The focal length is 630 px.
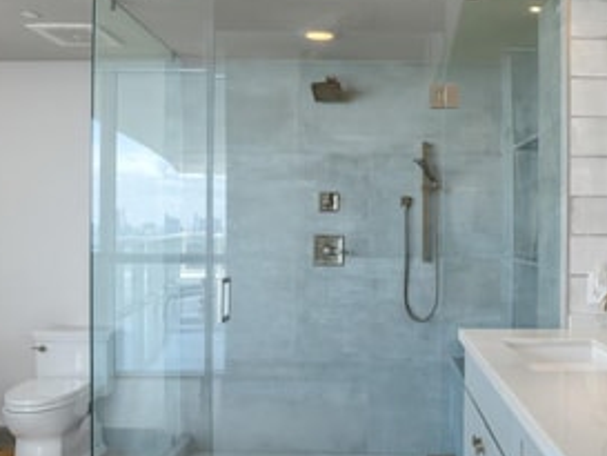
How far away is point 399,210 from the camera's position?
2853 mm

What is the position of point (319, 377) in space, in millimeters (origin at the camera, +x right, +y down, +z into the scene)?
(96, 723, 3078)

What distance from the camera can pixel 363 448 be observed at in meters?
3.02

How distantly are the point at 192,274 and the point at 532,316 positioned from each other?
59.9 inches

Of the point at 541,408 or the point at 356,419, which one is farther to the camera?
the point at 356,419

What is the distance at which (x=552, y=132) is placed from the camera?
247 centimetres

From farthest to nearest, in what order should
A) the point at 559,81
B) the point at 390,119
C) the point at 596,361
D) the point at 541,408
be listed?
the point at 390,119, the point at 559,81, the point at 596,361, the point at 541,408

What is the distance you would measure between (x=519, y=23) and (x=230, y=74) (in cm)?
132

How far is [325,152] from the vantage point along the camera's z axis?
2.93 metres

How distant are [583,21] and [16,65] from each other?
318 cm

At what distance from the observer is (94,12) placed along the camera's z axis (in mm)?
2721

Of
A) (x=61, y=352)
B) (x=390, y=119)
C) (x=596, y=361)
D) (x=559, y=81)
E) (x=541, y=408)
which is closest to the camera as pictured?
(x=541, y=408)

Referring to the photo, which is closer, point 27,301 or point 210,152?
point 210,152

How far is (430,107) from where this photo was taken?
2748mm

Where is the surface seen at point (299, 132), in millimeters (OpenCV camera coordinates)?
(0, -446, 2972)

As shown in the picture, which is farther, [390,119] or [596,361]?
[390,119]

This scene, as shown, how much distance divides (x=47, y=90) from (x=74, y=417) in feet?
6.14

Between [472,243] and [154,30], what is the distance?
5.52 ft

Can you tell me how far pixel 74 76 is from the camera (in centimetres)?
392

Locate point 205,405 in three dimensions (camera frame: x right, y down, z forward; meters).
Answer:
(-0.43, 0.83, 3.03)

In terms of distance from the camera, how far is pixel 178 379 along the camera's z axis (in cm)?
304

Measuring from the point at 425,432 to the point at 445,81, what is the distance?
1.60 meters

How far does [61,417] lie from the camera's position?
11.0 ft
